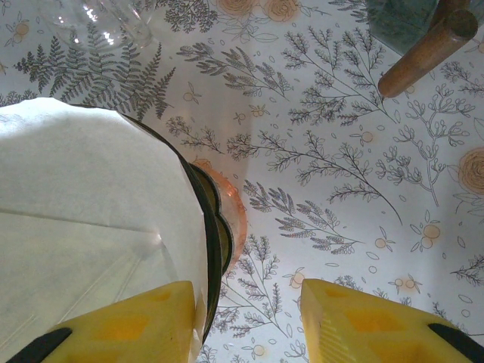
Q1. how do i move the hand so it points straight at the wooden handle at pixel (454, 30), left/right and up/down
(in mm) Use signs: + is left and down.
A1. [-114, -79]

Q2. Forward gap along the tool axis between gripper tips and the wooden handle at pixel (454, 30)? (in mm)
A2. 109

